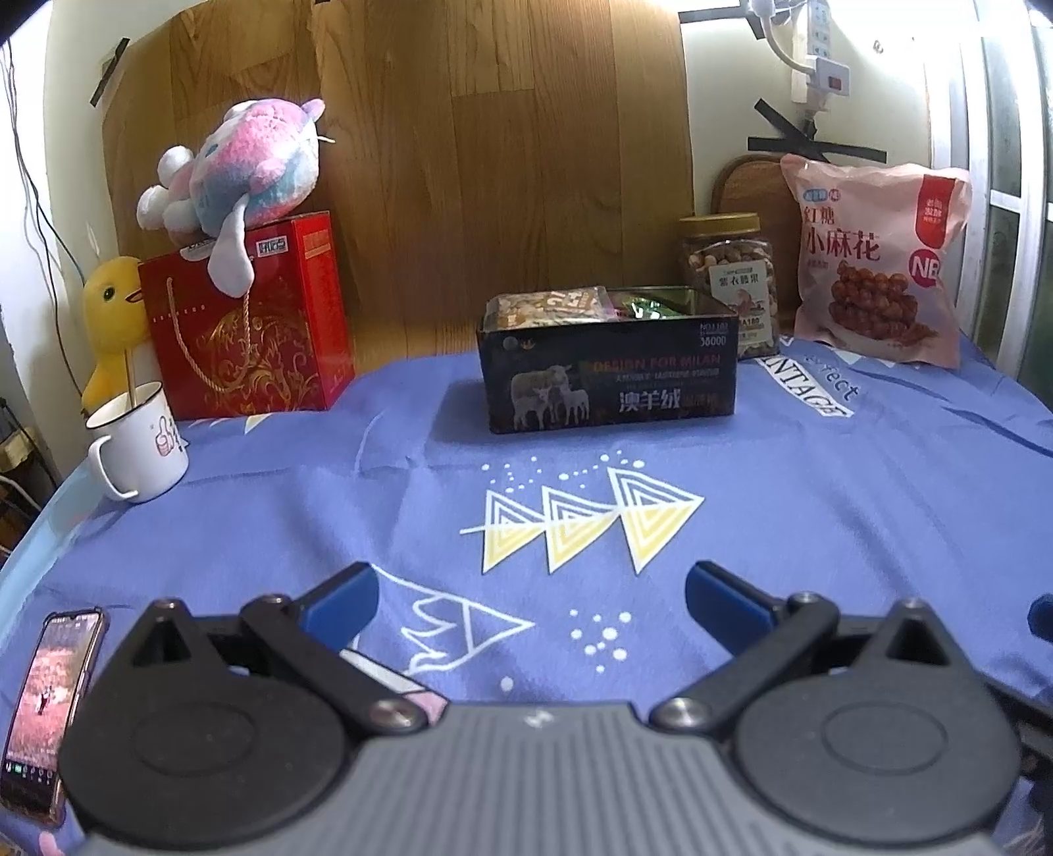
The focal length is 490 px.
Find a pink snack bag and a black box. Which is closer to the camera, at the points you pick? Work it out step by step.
Pink snack bag: at (876, 264), depth ≈ 41.1 cm
Black box: at (609, 376), depth ≈ 36.9 cm
Depths: 36.9 < 41.1
Closer to the camera: black box
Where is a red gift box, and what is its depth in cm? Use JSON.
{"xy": [254, 323], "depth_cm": 41.5}
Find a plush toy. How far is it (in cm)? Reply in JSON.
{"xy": [244, 172], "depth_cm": 32.4}
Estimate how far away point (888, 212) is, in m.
0.387
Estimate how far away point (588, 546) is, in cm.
27.3
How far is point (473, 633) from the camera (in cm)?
22.6
